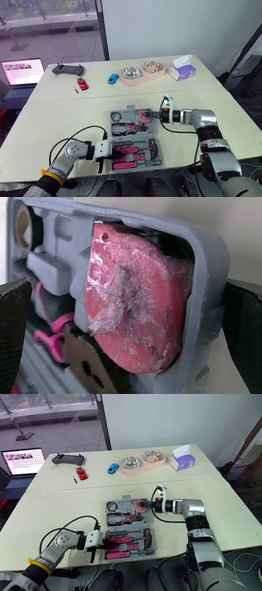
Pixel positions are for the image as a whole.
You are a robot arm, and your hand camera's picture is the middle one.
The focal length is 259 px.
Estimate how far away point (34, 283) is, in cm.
19.7
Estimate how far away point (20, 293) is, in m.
0.09
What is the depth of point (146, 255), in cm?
9.0
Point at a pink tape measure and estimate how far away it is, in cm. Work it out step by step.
Pixel: (134, 297)
Edge pixels: (125, 369), (146, 233)
Size in pixels = √((146 - 125)² + (369 - 233)²) = 138 px
Actual size ≈ 5.4 cm
Depth = focal length × actual size / size in pixels = 259 × 5.4 / 138 = 10.1 cm
